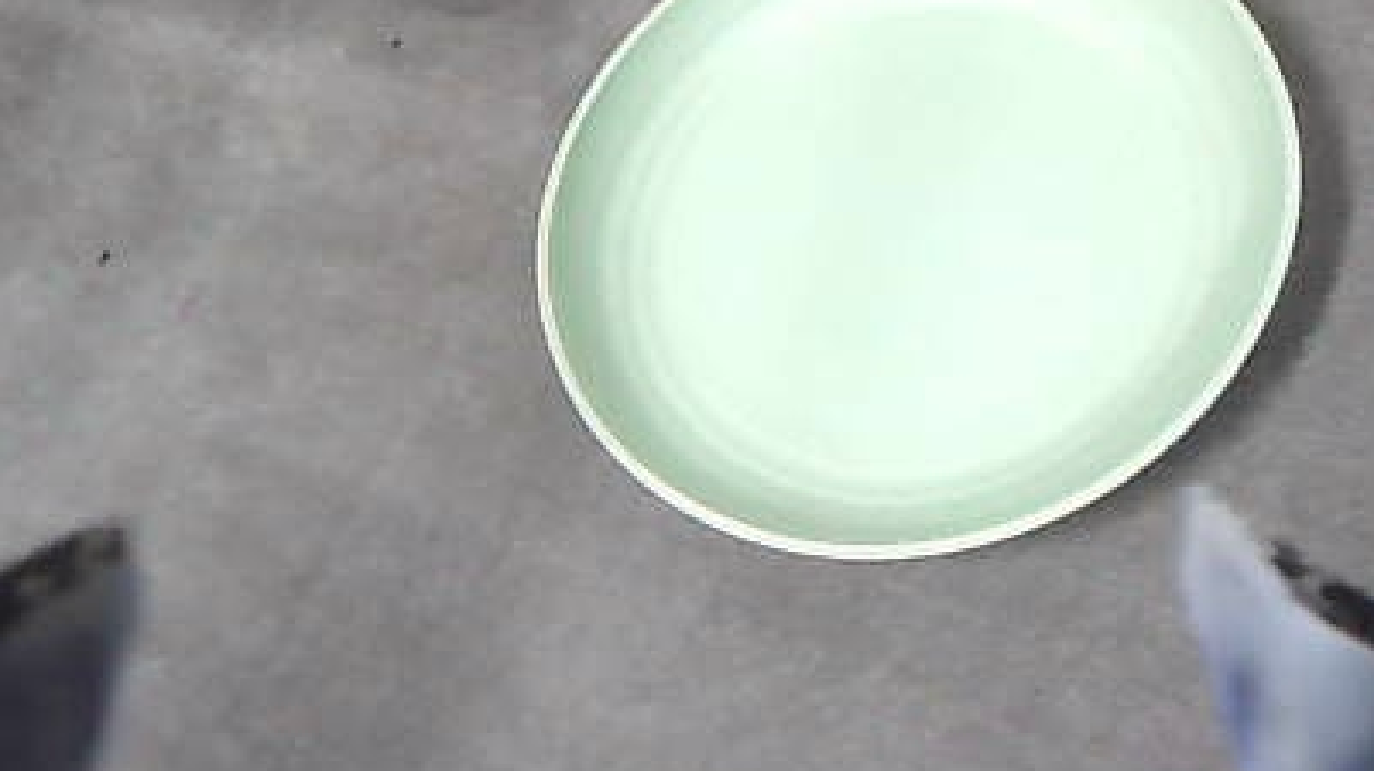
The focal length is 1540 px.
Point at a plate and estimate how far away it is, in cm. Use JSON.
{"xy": [919, 217], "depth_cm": 41.4}
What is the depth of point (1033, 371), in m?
0.387
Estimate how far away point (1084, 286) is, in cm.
39.2
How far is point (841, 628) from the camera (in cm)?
37.9
